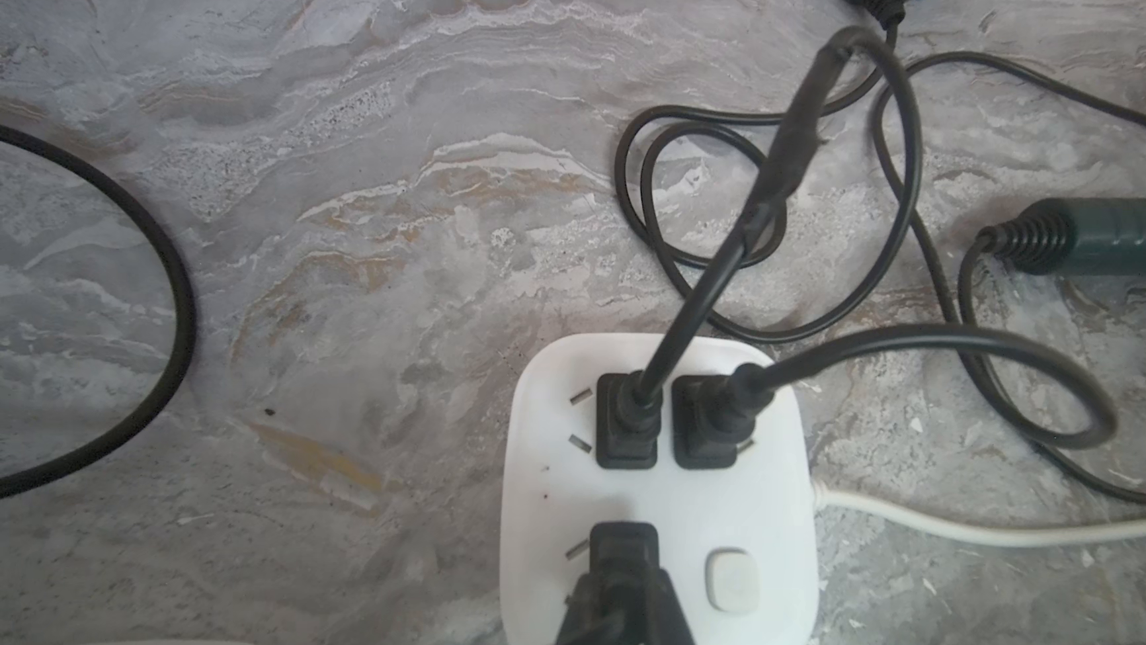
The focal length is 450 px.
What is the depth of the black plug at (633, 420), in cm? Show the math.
Actual size: about 1.8 cm
Endpoints: (596, 419), (660, 421)
Apparent size = sqrt((660 - 596)^2 + (421 - 419)^2) = 64 px
Depth = focal length * actual size / apparent size = 450 * 1.8 / 64 = 12.7 cm
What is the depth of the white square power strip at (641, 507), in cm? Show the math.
Actual size: about 9.5 cm
Endpoints: (503, 499), (813, 518)
Apparent size = sqrt((813 - 503)^2 + (518 - 499)^2) = 311 px
Depth = focal length * actual size / apparent size = 450 * 9.5 / 311 = 13.7 cm
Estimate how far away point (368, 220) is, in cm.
17.1
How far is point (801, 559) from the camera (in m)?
0.138
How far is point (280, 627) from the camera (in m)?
0.133
